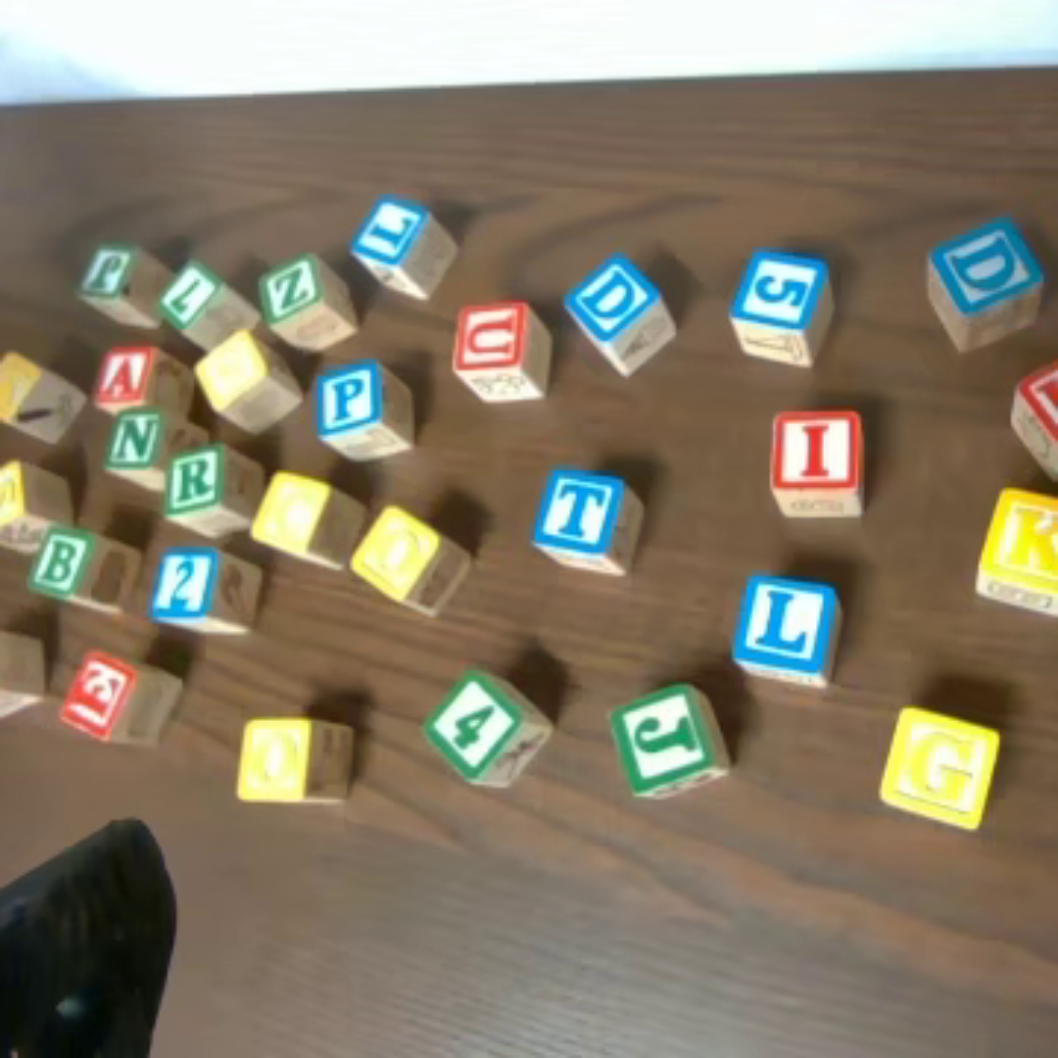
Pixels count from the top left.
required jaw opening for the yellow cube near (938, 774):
3 cm.
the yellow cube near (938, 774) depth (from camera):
29 cm.
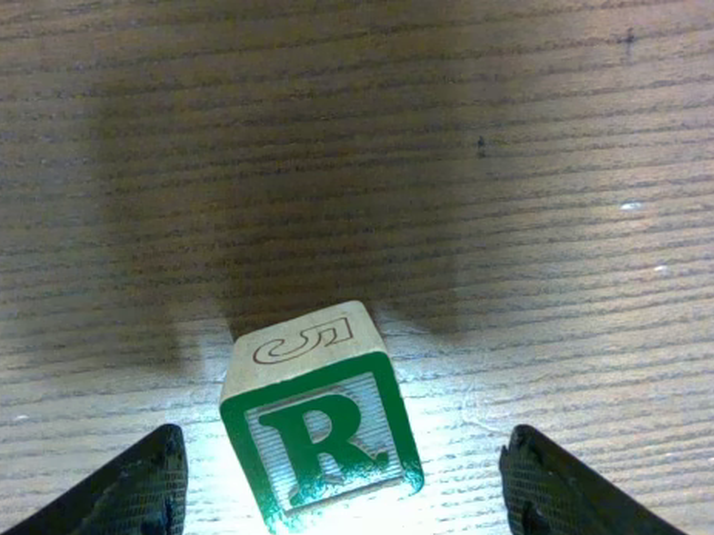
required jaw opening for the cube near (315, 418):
3 cm.
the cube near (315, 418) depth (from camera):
8 cm.
